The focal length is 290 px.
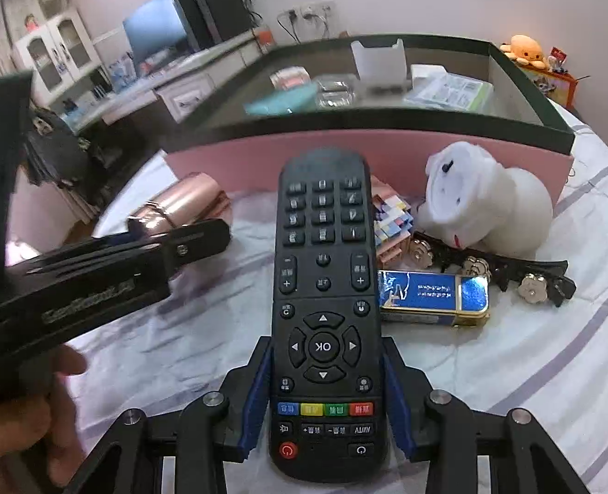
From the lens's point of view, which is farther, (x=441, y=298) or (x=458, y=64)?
(x=458, y=64)

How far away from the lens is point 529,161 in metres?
0.112

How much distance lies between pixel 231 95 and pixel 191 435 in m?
0.299

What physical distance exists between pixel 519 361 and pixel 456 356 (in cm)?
3.1

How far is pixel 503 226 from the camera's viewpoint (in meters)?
0.103

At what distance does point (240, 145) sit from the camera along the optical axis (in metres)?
0.177

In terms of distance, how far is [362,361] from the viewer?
0.311 feet

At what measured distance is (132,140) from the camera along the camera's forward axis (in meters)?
1.554

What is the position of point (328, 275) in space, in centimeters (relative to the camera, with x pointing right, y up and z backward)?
(1.0, -1.1, -11.2)

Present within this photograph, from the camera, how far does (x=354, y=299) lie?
4.16 inches

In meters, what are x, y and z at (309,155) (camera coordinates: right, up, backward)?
(0.002, 0.049, -0.145)

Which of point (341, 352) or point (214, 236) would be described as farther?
point (214, 236)

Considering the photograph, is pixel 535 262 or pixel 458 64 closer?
pixel 535 262

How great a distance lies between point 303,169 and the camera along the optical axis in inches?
5.55

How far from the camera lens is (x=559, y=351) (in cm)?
8.4

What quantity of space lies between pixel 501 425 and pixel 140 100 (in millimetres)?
1527

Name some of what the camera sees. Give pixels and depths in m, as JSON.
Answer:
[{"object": "black flowered hair clip", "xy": [505, 272], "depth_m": 0.109}, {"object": "black remote control", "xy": [325, 309], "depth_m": 0.107}, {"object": "white toy", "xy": [487, 203], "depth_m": 0.094}, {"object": "cup", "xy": [182, 200], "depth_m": 0.146}]
